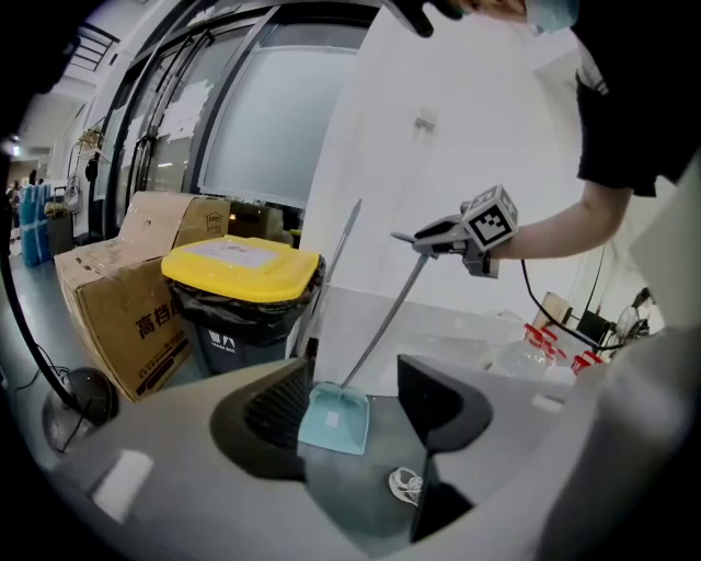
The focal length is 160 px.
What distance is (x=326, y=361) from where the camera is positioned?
1.911 feet

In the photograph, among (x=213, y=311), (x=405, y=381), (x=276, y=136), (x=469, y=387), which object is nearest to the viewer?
(x=469, y=387)

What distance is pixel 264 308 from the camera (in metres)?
0.299

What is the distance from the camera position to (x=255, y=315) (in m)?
0.299

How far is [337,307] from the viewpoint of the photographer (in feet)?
1.664

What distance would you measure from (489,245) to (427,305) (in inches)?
13.27

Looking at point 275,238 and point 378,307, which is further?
point 275,238

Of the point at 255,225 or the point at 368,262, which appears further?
the point at 255,225

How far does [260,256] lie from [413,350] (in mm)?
603

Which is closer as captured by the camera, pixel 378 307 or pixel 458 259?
pixel 378 307

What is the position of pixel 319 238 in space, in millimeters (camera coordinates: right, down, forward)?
(-131, -158, 620)

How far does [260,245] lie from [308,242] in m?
0.195

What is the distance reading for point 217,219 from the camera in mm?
615

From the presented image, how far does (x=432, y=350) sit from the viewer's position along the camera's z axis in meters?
0.592

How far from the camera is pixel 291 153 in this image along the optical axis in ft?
2.648

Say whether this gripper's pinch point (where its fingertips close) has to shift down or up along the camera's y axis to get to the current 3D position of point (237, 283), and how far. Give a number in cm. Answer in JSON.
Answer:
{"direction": "up", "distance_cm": 4.5}

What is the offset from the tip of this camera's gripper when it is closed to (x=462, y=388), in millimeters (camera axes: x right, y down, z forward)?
(34, -12, -61)

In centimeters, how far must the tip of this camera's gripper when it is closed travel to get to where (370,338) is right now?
47.0

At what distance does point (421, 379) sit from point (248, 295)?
0.305 meters

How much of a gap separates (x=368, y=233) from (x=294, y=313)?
0.426m

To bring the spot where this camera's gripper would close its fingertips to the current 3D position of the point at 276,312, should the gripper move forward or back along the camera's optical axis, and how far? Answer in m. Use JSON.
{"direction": "forward", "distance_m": 0.210}

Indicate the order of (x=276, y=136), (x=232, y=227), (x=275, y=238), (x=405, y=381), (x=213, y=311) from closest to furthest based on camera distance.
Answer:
1. (x=405, y=381)
2. (x=213, y=311)
3. (x=276, y=136)
4. (x=232, y=227)
5. (x=275, y=238)

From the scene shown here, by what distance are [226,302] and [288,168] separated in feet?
2.978

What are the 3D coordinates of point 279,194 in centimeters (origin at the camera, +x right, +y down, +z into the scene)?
(-43.9, -50.6, 87.7)

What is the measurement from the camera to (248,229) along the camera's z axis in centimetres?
114.0

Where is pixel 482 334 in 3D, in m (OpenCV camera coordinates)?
(0.553, 0.239, 0.583)

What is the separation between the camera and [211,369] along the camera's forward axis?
1.274 ft
